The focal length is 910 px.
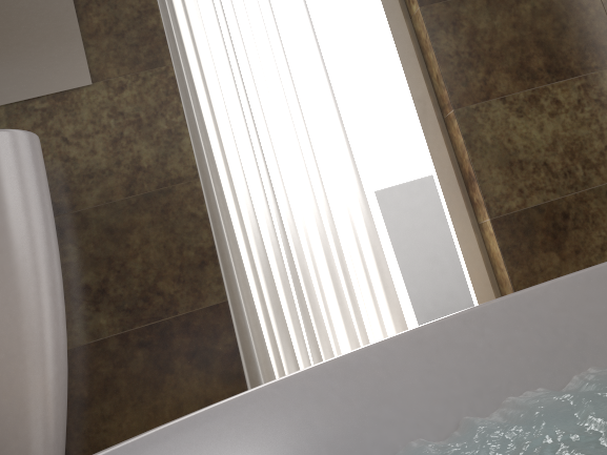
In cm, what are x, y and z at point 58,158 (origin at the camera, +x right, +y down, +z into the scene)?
(-70, -21, 269)

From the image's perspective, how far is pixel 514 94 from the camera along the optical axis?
2.88 metres

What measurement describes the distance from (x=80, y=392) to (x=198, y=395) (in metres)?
0.31

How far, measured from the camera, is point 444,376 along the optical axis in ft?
4.28

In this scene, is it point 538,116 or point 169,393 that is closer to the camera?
point 169,393

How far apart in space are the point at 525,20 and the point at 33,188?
162 cm

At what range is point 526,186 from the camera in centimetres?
285

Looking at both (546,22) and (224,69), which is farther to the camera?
(546,22)

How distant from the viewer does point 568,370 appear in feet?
4.37

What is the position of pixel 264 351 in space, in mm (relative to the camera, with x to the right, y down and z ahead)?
(-102, 327, 2638)

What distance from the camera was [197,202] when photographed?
107 inches

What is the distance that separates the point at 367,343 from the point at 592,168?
91cm

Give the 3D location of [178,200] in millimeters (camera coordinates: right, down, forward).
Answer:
(-361, -85, 2717)

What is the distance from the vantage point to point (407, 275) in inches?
213

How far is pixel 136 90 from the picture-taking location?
274 cm

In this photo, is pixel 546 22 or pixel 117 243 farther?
pixel 546 22

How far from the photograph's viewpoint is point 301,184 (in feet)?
8.97

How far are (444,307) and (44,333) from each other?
134 inches

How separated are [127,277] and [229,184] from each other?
1.24 feet

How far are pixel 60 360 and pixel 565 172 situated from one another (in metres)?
1.57

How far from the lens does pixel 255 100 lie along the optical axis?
2.73 metres
